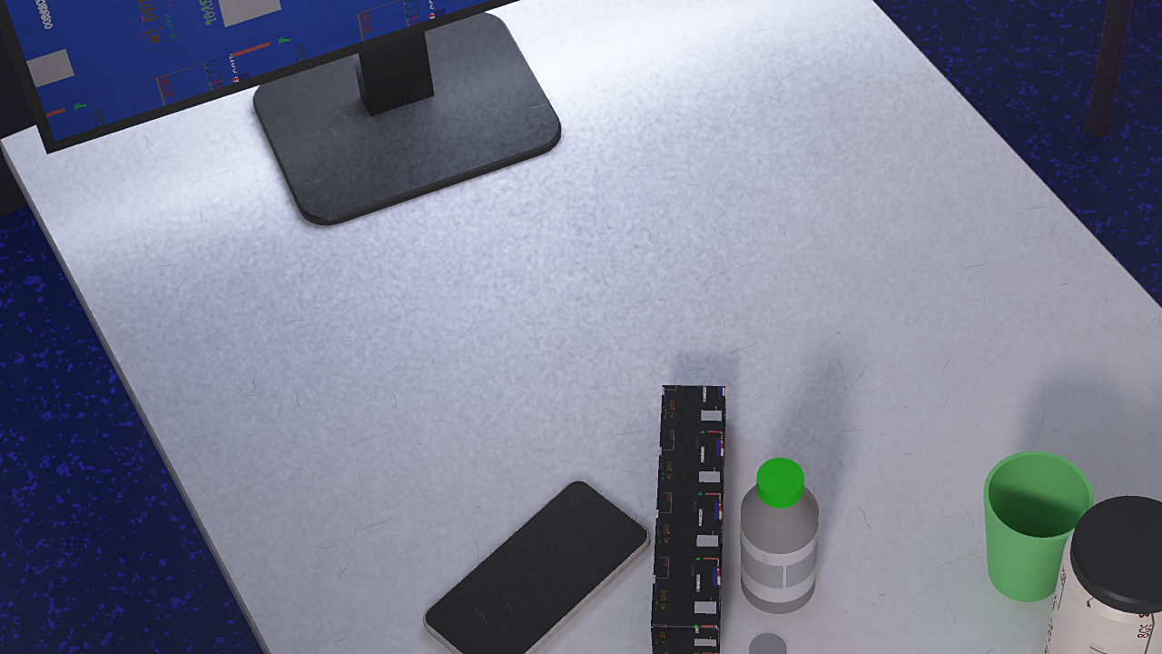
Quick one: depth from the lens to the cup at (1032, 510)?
Approx. 1.47 m.
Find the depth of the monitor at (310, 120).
Approx. 1.77 m.
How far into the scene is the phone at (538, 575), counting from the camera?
Approx. 1.50 m.
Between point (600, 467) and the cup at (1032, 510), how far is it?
Approx. 0.30 m.
